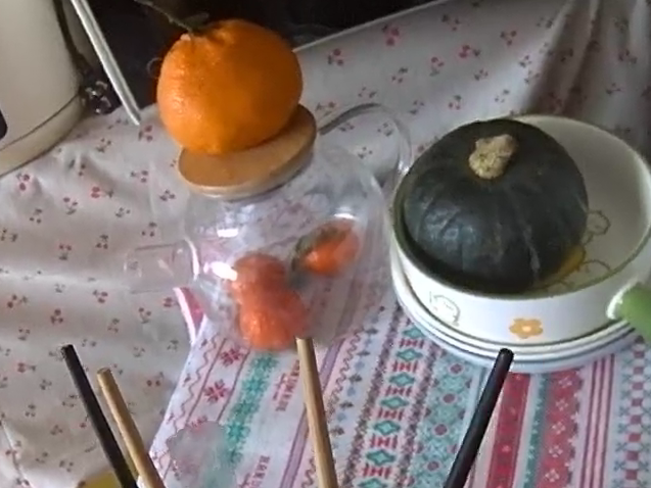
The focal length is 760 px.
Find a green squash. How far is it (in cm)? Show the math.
Pixel: (493, 205)
Edge pixels: (428, 271), (560, 146)
Apparent size = √((560 - 428)² + (271 - 146)²) = 182 px
True size ≈ 10.0 cm
Depth = focal length · true size / apparent size = 760 · 10.0 / 182 = 41.8 cm
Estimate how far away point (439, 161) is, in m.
0.409
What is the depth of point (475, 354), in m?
0.418
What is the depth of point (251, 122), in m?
0.398
